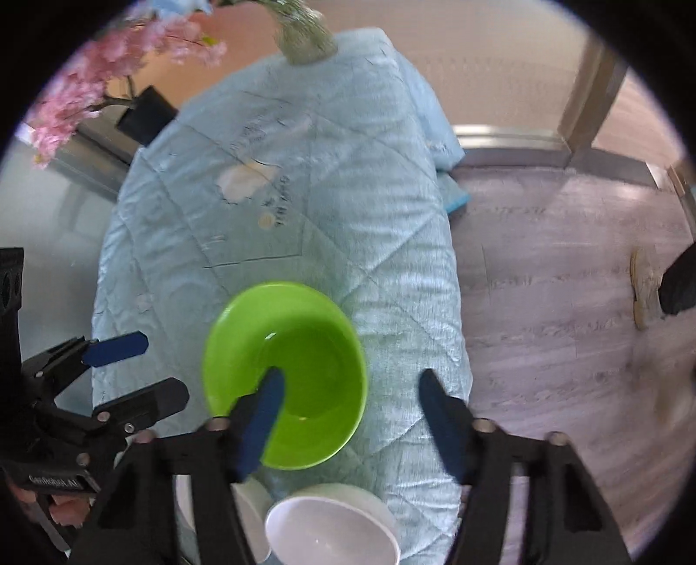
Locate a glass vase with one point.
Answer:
[304,39]

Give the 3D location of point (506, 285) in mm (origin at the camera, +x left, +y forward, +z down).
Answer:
(-423, 633, -39)

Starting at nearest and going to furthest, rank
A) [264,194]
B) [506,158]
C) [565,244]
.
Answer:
1. [264,194]
2. [565,244]
3. [506,158]

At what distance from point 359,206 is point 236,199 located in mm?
156

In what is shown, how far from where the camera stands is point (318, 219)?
24.4cm

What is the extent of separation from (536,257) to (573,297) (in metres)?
0.166

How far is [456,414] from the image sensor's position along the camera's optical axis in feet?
0.273

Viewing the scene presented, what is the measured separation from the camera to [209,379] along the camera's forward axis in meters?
0.174

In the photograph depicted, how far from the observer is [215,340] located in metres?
0.184

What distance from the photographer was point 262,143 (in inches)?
11.53

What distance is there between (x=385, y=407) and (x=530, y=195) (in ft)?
2.693

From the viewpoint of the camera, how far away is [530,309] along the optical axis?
60.1cm

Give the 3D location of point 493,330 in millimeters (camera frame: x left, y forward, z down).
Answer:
(-375, 620, 79)

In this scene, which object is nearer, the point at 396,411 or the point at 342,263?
the point at 396,411

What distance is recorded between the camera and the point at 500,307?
62.8 cm

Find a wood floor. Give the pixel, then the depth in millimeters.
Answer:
(565, 304), 572 millimeters

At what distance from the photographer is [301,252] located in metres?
0.242

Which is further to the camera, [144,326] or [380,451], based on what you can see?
[144,326]
